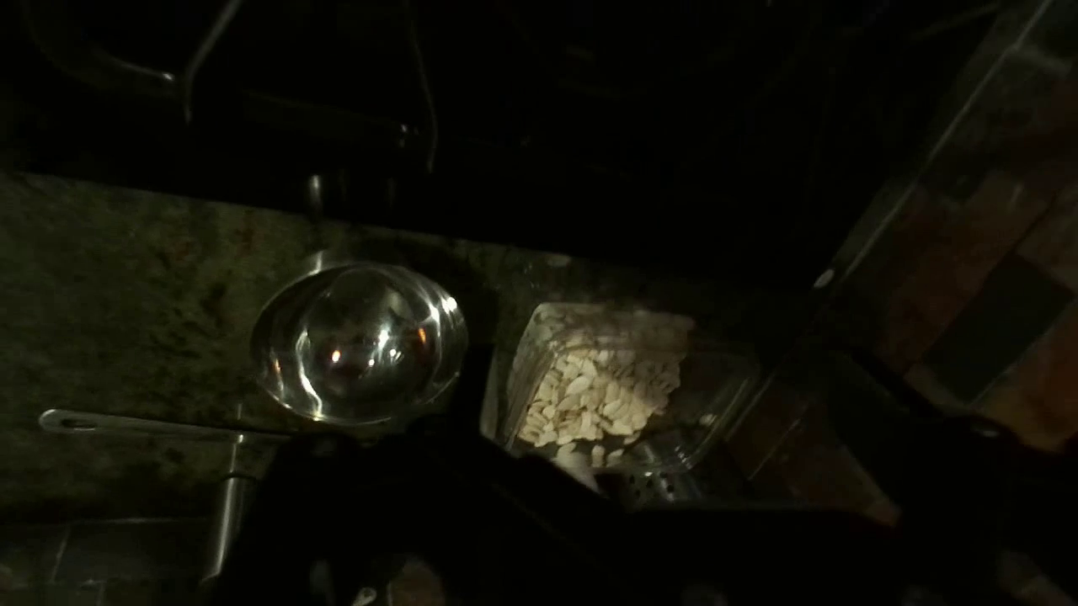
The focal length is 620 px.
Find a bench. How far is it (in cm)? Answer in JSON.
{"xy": [144, 286], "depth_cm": 35.0}
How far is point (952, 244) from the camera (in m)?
0.45
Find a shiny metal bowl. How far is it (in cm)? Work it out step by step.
Location: (361, 346)
Edge pixels: (255, 364), (464, 322)
Span in the image = sqrt((464 - 255)^2 + (364 - 322)^2) = 213 px
Physical span ≈ 12.8 cm
Distance from the camera = focal length * physical span / span in the image = 620 * 12.8 / 213 = 37.3 cm
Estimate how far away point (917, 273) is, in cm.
46.8
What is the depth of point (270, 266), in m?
0.36
